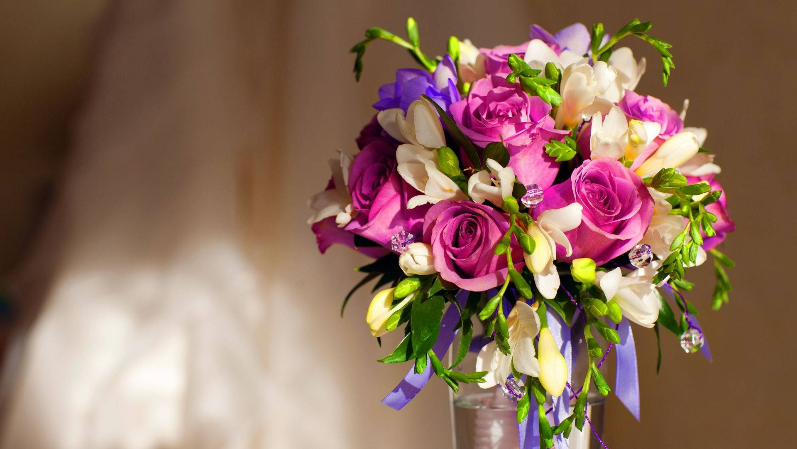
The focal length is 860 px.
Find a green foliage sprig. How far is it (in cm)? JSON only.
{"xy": [689, 213], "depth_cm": 44.9}
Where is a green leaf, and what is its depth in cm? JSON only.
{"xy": [458, 135], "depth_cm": 47.2}
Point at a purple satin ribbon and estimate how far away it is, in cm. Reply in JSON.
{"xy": [439, 351], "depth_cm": 49.1}
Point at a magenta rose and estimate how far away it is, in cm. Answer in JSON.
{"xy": [602, 208], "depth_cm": 44.7}
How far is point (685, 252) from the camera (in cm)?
44.8
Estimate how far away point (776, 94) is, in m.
0.581
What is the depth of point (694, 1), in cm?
64.3
